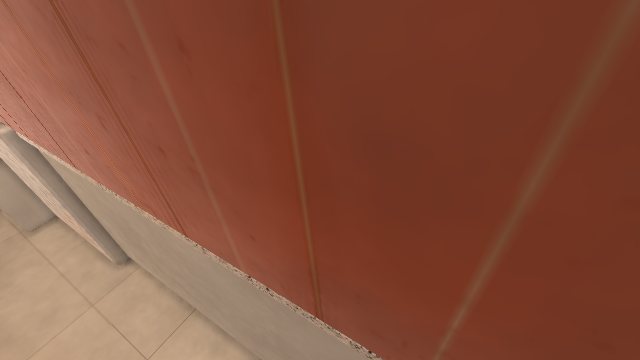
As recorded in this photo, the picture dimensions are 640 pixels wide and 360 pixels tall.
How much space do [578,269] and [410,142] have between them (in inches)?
4.68

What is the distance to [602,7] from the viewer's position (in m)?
0.102

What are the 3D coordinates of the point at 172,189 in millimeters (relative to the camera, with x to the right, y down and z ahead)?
(-237, 15, 465)

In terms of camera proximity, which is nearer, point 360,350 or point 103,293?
point 360,350

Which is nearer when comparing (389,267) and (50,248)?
(389,267)

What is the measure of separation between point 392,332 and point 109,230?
1659mm

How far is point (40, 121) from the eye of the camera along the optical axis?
0.699 meters

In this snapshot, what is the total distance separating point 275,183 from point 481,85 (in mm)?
198

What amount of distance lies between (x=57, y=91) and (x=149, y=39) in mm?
374

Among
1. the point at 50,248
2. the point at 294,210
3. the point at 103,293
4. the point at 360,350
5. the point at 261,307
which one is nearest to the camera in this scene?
the point at 294,210

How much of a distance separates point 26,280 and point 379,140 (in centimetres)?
236.5

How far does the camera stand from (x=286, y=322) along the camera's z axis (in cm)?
70.3

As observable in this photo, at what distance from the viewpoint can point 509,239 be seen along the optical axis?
17.8 cm

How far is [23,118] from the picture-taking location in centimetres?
79.2

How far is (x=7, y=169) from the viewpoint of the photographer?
69.38 inches

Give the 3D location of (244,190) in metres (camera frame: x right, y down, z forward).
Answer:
(-0.087, 0.012, 0.331)

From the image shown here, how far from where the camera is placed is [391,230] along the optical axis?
0.233 m

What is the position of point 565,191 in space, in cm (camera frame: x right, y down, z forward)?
(12.3, 0.6, 14.4)

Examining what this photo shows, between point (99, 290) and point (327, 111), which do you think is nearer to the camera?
point (327, 111)

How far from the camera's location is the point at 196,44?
230 mm

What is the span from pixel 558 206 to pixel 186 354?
158.3 cm

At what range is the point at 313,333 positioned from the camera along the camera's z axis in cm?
63.7

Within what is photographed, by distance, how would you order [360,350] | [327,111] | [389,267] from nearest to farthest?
[327,111] < [389,267] < [360,350]
